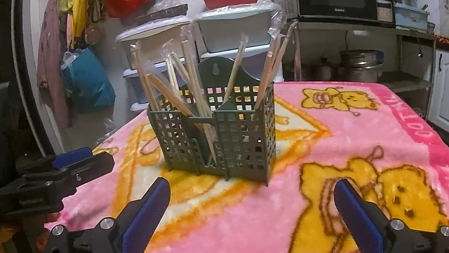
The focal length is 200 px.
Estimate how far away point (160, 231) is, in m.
0.205
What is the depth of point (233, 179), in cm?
28.5
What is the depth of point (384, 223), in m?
0.065
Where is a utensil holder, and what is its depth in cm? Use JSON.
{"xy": [245, 143], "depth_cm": 25.1}
